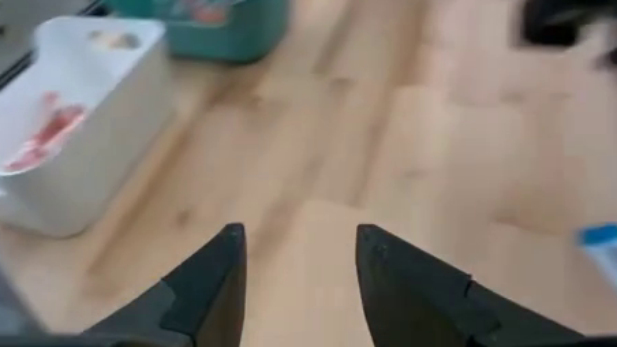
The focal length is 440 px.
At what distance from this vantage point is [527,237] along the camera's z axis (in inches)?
12.20

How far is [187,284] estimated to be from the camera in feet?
0.234

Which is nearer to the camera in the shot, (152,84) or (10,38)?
(152,84)

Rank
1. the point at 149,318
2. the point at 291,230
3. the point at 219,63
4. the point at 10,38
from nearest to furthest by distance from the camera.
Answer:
1. the point at 149,318
2. the point at 291,230
3. the point at 219,63
4. the point at 10,38

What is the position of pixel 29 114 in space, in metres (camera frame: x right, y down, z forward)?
(-0.265, -0.056, 0.391)

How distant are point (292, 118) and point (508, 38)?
0.806 ft

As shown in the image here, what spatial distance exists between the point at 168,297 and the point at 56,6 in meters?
3.155

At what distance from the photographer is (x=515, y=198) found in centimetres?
33.2

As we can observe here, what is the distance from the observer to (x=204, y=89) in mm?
445

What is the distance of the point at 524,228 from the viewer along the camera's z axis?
0.314m

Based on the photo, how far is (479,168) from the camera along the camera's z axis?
1.159 ft

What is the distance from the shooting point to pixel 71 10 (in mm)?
2548

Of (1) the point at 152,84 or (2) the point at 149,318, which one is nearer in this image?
(2) the point at 149,318

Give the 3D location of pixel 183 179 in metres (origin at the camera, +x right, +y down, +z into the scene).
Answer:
(-0.105, 0.005, 0.362)

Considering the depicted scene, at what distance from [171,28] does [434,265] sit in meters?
0.434

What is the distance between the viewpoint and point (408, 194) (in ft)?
1.114

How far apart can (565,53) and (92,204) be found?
0.452 m
